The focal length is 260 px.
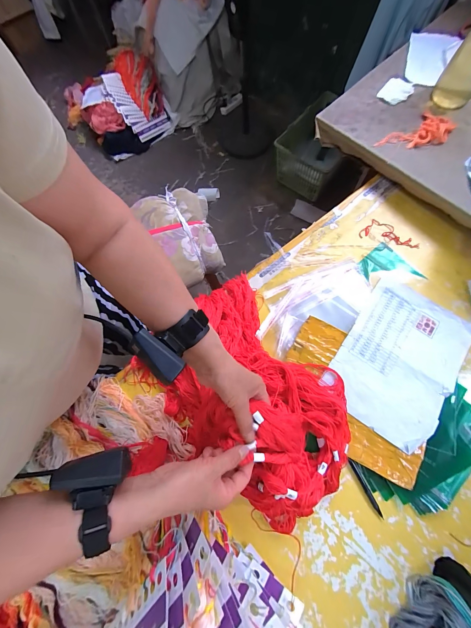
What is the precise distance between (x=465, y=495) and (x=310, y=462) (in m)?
0.271

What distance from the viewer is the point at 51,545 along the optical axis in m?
0.240

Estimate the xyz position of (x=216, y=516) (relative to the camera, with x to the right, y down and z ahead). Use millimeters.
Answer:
(-32, 335, 424)

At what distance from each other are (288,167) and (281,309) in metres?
1.025

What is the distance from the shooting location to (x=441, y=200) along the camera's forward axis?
0.548 meters

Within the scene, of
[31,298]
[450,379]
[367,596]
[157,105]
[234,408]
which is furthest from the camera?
[157,105]

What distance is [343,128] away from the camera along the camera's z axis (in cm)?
60.4

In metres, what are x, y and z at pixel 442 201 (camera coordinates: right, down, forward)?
(0.441, -0.240, 0.548)

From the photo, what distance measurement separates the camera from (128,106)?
4.520 ft

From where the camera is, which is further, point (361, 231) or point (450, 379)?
point (361, 231)

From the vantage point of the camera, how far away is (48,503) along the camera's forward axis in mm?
263

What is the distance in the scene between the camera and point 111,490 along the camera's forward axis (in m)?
0.262

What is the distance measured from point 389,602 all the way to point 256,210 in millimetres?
1380

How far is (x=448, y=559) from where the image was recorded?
1.312 ft

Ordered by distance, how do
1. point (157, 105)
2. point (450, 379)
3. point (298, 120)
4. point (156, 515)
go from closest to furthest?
point (156, 515), point (450, 379), point (298, 120), point (157, 105)

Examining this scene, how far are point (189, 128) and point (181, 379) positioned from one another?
1.536 metres

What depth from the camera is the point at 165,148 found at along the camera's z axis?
4.972 ft

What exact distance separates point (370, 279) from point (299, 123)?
1095 millimetres

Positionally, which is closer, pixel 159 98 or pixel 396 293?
pixel 396 293

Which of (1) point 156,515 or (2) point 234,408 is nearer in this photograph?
(1) point 156,515

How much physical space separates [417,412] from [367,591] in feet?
0.959

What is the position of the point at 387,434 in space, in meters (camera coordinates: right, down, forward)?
(0.268, 0.212, 0.454)

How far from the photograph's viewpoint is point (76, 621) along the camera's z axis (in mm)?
349
